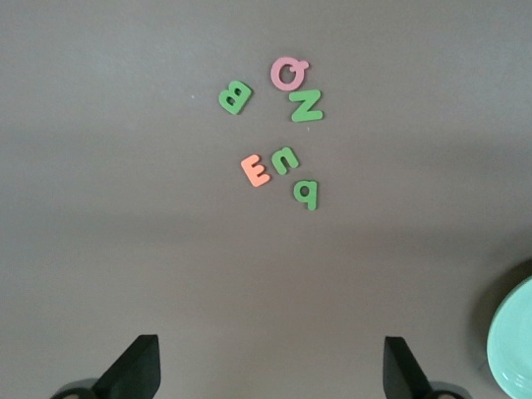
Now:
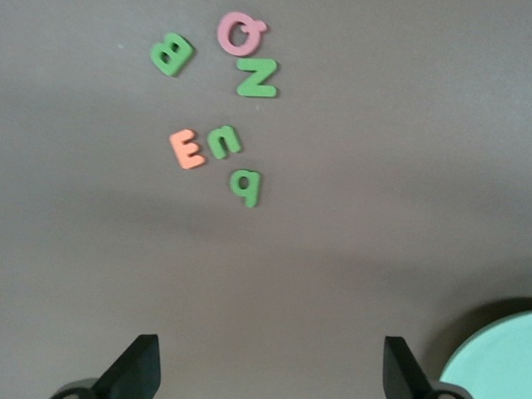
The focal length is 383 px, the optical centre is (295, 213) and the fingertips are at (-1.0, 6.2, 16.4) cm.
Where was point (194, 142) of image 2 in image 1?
[260, 164]
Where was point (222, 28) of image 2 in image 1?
[274, 71]
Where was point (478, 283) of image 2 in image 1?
[510, 246]
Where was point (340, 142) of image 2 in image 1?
[379, 146]
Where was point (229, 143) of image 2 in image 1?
[289, 161]
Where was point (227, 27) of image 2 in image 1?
[278, 69]
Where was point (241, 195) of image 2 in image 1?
[303, 201]
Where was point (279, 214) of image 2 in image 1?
[336, 213]
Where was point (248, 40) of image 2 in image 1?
[295, 77]
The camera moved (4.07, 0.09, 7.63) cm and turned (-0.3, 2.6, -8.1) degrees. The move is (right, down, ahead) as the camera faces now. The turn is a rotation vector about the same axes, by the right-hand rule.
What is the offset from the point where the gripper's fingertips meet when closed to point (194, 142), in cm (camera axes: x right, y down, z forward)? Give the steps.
Same point in image 1: (260, 164)
Lens distortion: small
Without the rotation = (260, 164) rotated by (0.3, -2.6, 8.1) degrees = (250, 156)
Parallax in x = 250 - 194 = 56 px
Pixels from centre = 250 - 295 = -45 px
Depth = (focal length × move right - pixels from centre × move ahead) / parallax = (383 × 4.07 - (-45) × 7.63) / 56 = (1558.81 - (-343.35)) / 56 = 1902.16 / 56 = 34.0 cm
Right of the camera = (x - centre x) × depth / focal length = (194 - 295) × 34.0 / 383 = -9.0 cm
Down from the camera = (y - centre y) × depth / focal length = (142 - 213) × 34.0 / 383 = -6.3 cm
From the fingertips = (right, down, depth) - fingertips = (-9.0, -6.3, 34.0) - (-1.0, 6.2, 16.4) = (-8.0, -12.5, 17.6) cm
Would the fingertips close on that exact spot? no
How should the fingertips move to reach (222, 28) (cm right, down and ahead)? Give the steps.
Same point in image 1: (274, 71)
Lens distortion: small
Without the rotation = (274, 71) rotated by (0.3, -2.6, 8.1) degrees = (277, 66)
Parallax in x = 277 - 222 = 55 px
Pixels from centre = 277 - 295 = -18 px
Depth = (focal length × move right - pixels from centre × move ahead) / parallax = (383 × 4.07 - (-18) × 7.63) / 55 = (1558.81 - (-137.34)) / 55 = 1696.15 / 55 = 30.8 cm
Right of the camera = (x - centre x) × depth / focal length = (222 - 295) × 30.8 / 383 = -5.9 cm
Down from the camera = (y - centre y) × depth / focal length = (28 - 213) × 30.8 / 383 = -14.9 cm
From the fingertips = (right, down, depth) - fingertips = (-5.9, -14.9, 30.8) - (-1.0, 6.2, 16.4) = (-4.9, -21.1, 14.4) cm
Would the fingertips close on that exact spot? no
